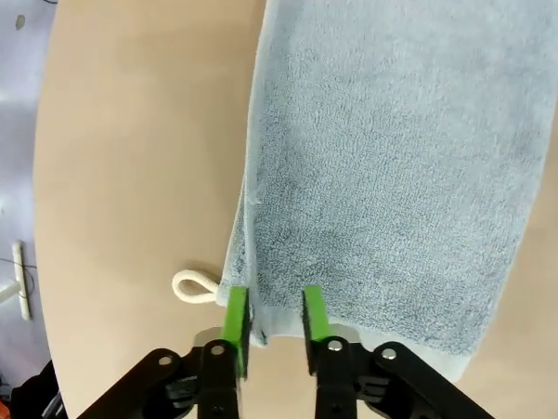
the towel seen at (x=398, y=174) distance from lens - 16.9 centimetres
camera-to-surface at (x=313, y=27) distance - 15.8 centimetres
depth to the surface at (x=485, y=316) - 17.8 centimetres
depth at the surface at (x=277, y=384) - 21.9 centimetres
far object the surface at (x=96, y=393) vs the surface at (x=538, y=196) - The surface at (x=96, y=393)
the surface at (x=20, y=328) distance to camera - 158.3 centimetres
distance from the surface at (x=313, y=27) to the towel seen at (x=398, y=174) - 8.9 centimetres
